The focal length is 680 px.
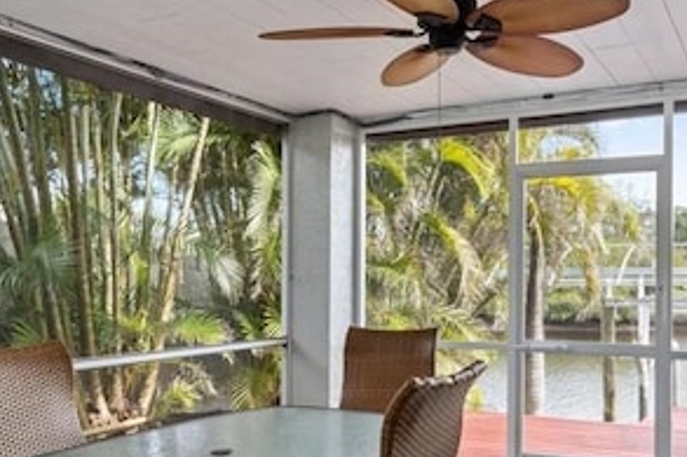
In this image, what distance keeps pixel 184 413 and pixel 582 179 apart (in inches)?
107

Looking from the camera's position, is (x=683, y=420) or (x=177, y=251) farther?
(x=177, y=251)

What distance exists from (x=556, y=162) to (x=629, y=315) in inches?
39.8

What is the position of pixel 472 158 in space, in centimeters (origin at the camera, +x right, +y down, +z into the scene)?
(86, -46, 441)

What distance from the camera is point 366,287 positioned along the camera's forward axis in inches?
187

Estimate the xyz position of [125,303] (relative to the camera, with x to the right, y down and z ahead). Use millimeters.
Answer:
(-1131, 413, 3849)

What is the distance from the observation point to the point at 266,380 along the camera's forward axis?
4.61 meters

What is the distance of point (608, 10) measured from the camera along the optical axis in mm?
1880

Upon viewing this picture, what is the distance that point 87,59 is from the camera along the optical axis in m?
3.50

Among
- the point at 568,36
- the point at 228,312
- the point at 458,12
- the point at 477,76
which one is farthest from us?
the point at 228,312

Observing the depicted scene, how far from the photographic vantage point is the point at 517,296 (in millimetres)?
4090

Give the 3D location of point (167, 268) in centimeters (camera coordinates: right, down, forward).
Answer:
(-98, 24, 412)

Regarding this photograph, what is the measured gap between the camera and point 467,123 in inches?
172

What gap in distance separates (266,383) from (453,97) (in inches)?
87.7

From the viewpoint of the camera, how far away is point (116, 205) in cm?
387

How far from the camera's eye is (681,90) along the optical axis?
11.7ft

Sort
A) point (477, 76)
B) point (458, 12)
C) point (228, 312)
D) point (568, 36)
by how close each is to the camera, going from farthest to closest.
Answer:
point (228, 312), point (477, 76), point (568, 36), point (458, 12)

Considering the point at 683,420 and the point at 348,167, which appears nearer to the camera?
the point at 683,420

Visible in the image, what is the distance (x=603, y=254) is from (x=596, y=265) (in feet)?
0.28

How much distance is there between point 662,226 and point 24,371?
3.12m

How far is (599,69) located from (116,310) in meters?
2.82

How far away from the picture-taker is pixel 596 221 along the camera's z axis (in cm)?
386

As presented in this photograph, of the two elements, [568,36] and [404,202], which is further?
[404,202]
